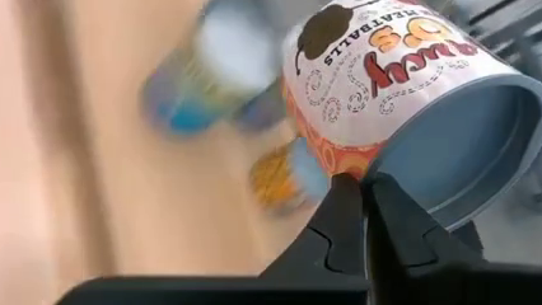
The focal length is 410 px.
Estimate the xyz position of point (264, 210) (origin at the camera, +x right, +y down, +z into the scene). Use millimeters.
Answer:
(-5, 53, 389)

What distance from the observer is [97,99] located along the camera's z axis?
332 millimetres

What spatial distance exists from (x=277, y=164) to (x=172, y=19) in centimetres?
17.3

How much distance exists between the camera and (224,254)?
0.36 m

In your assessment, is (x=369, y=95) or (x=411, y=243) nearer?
(x=411, y=243)

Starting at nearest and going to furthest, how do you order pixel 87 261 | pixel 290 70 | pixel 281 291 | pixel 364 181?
pixel 281 291, pixel 364 181, pixel 290 70, pixel 87 261

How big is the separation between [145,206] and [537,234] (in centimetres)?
336.8

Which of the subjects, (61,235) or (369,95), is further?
(61,235)

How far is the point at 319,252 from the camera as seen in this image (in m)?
0.07

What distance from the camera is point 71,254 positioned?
0.33 metres

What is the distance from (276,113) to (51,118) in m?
0.18

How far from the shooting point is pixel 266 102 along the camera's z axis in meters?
0.36

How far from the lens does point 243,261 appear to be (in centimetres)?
36.7

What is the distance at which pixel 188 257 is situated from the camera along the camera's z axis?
338 millimetres

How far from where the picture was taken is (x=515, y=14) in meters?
2.72

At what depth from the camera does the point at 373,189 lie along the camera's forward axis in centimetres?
9.3

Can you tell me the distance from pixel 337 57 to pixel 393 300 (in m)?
0.07

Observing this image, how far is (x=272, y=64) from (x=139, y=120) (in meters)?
0.12

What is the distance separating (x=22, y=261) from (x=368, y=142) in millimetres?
299

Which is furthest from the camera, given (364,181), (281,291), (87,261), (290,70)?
(87,261)

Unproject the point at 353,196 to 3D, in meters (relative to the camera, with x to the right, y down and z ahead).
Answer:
(0.018, 0.010, 0.090)

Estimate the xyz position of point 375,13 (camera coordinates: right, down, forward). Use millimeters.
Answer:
(31, -40, 116)

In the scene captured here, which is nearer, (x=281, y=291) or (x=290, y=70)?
(x=281, y=291)
